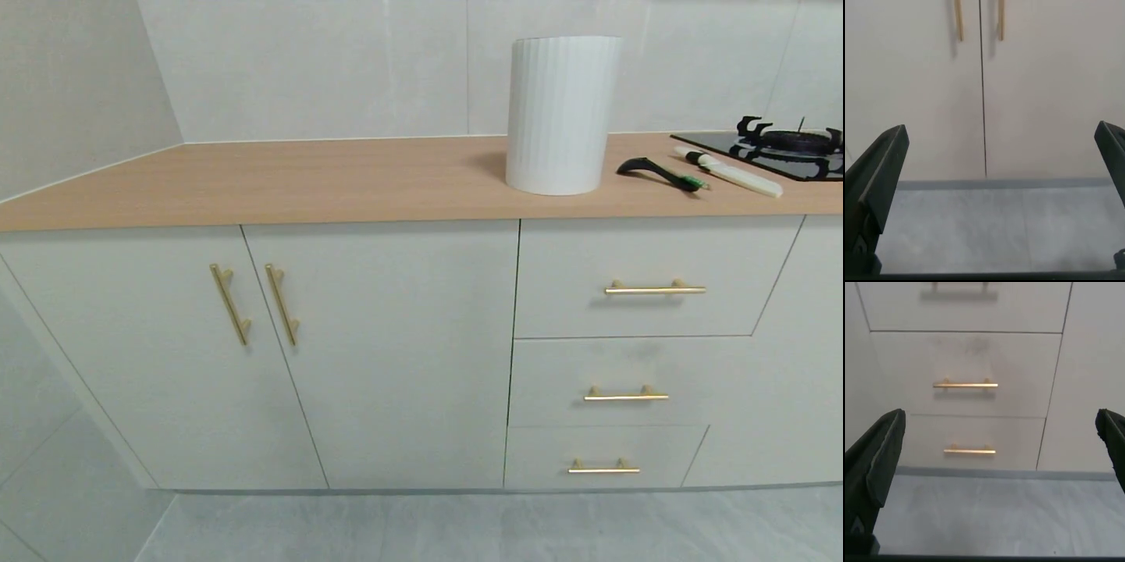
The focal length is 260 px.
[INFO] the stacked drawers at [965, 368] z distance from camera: 53.9 cm
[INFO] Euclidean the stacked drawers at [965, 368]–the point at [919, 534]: 49.9 cm
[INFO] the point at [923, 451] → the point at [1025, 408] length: 31.3 cm
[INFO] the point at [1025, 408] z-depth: 60.9 cm
